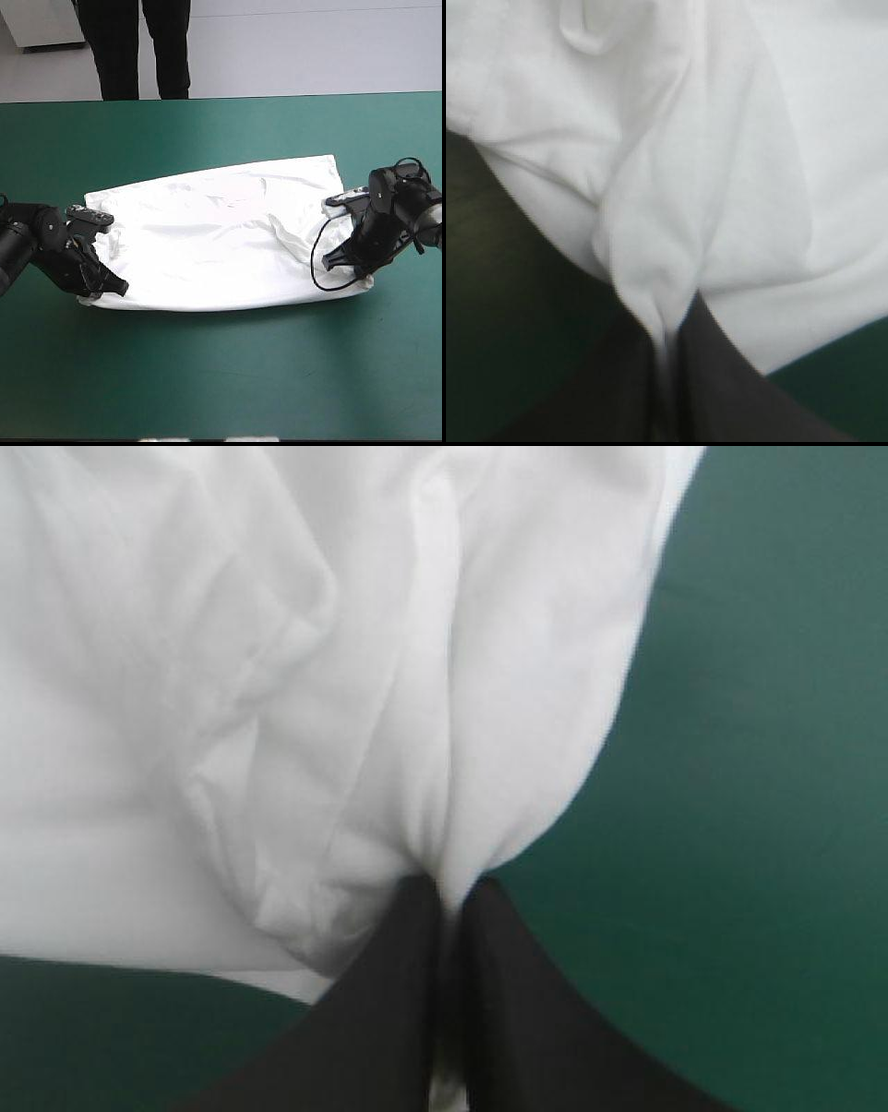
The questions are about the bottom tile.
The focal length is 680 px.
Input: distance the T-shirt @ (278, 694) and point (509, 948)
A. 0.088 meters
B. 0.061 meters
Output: B
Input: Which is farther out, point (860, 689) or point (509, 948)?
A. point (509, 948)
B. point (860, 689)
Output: B
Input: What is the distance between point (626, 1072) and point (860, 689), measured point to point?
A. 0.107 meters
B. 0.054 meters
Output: A
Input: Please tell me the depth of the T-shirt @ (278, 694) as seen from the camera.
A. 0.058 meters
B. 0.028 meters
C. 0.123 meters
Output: C
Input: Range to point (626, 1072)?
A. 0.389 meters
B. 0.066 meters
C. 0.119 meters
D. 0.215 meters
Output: B
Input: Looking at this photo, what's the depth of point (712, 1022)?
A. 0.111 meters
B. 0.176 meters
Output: B
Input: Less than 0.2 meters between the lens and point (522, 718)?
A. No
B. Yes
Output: B
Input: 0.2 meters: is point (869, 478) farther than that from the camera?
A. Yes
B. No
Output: B
